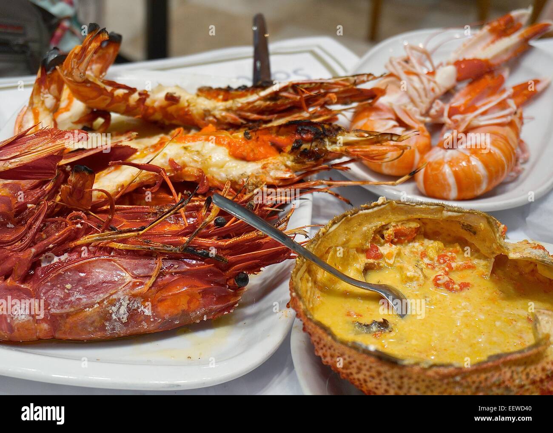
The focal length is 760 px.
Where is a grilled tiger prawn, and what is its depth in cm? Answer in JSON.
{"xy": [208, 98], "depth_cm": 53.1}
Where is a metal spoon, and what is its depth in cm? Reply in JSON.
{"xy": [310, 256], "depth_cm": 37.8}
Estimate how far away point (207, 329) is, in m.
0.421
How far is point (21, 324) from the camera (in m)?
0.400
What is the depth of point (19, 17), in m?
0.645
